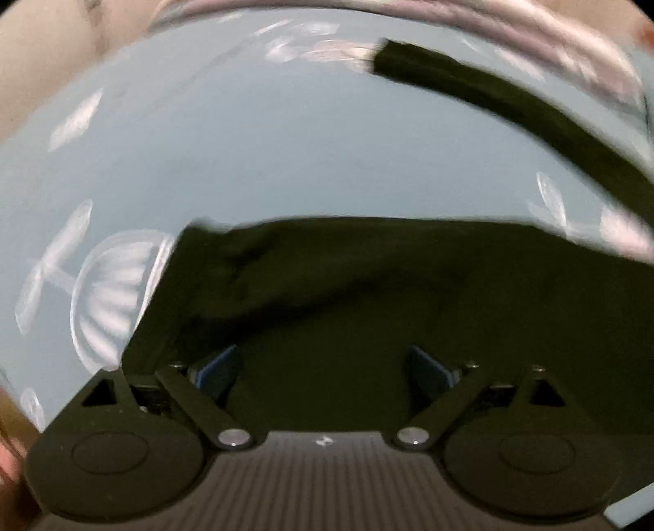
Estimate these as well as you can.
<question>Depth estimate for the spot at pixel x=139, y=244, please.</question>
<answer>19.4 centimeters</answer>
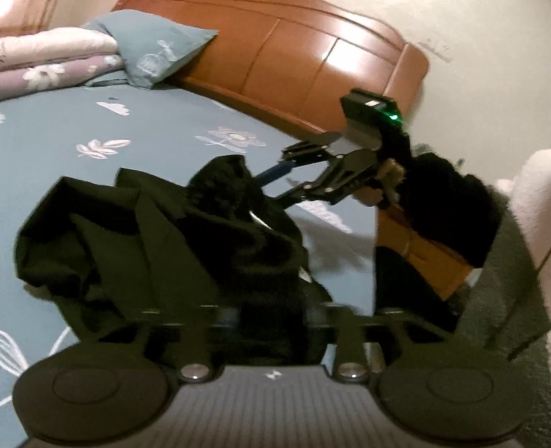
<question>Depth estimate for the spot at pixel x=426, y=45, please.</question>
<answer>82.4 centimeters</answer>
